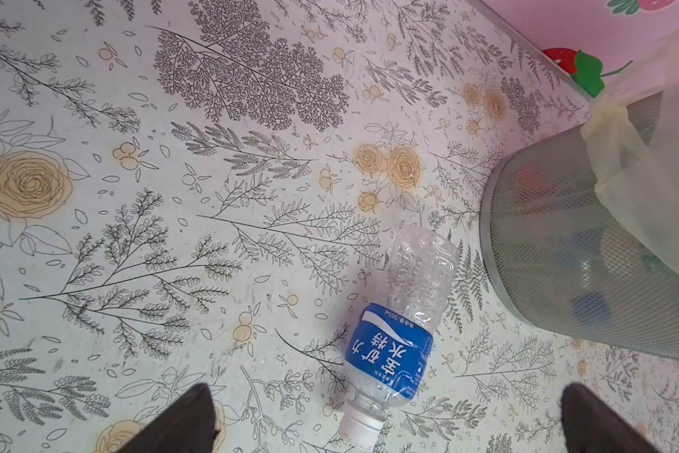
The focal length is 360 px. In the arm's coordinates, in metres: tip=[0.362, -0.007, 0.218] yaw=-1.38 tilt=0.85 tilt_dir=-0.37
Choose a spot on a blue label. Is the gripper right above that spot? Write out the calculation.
Blue label: at (390, 345)
Going straight down, the gripper lands at: (244, 329)
Gap right in the picture ≈ 0.080 m
Gap up in the picture ≈ -0.008 m
Picture right, in the arm's axes = (cos(yaw), sin(yaw)) = (cos(-1.38), sin(-1.38)) = (0.190, -0.982)
Picture up, in the arm's axes = (-sin(yaw), cos(yaw)) = (0.982, 0.190)
Move = gap right × picture right + gap up × picture up = 0.080 × (0.190, -0.982) + (-0.008) × (0.982, 0.190) = (0.007, -0.080) m
New position = tip + move = (0.362, -0.007) + (0.007, -0.080) = (0.369, -0.087) m
Length of the move = √(0.007² + (-0.080)²) = 0.080 m
Lined up (within 0.02 m)? 0.080 ≥ 0.02, so no
